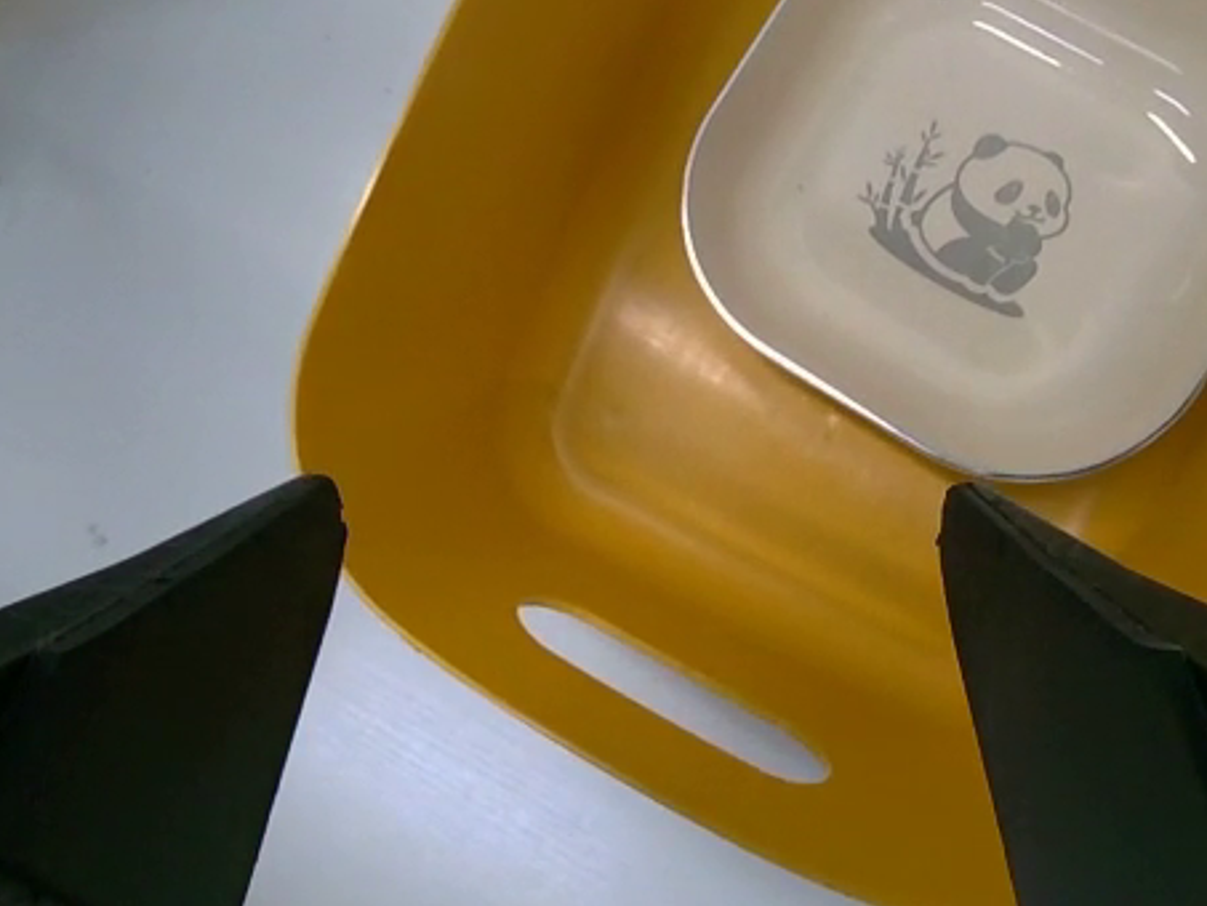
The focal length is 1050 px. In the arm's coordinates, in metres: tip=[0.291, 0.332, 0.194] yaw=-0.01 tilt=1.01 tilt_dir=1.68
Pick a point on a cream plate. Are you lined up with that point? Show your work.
Cream plate: at (1005, 179)
Spot straight below the gripper: (759, 507)
Error right in the image ≈ 0.073 m
Error up in the image ≈ 0.093 m
Image right, in the arm's axes = (cos(yaw), sin(yaw)) = (cos(-0.01), sin(-0.01)) = (1.000, -0.010)
Image up, in the arm's axes = (-sin(yaw), cos(yaw)) = (0.010, 1.000)
Move = error right * image right + error up * image up = 0.073 * (1.000, -0.010) + 0.093 * (0.010, 1.000) = (0.074, 0.092) m
New position = tip + move = (0.291, 0.332) + (0.074, 0.092) = (0.365, 0.424) m
Length of the move = sqrt(0.074^2 + 0.092^2) = 0.118 m
Lined up (within 0.02 m)? 0.118 >= 0.02, so no
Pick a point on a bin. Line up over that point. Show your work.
Bin: at (496, 353)
Spot straight below the gripper: (759, 507)
Error right in the image ≈ -0.075 m
Error up in the image ≈ 0.045 m
Image right, in the arm's axes = (cos(yaw), sin(yaw)) = (cos(-0.01), sin(-0.01)) = (1.000, -0.010)
Image up, in the arm's axes = (-sin(yaw), cos(yaw)) = (0.010, 1.000)
Move = error right * image right + error up * image up = -0.075 * (1.000, -0.010) + 0.045 * (0.010, 1.000) = (-0.075, 0.046) m
New position = tip + move = (0.291, 0.332) + (-0.075, 0.046) = (0.216, 0.378) m
Length of the move = sqrt((-0.075)^2 + 0.046^2) = 0.088 m
Already lined up (within 0.02 m)? 0.088 >= 0.02, so no
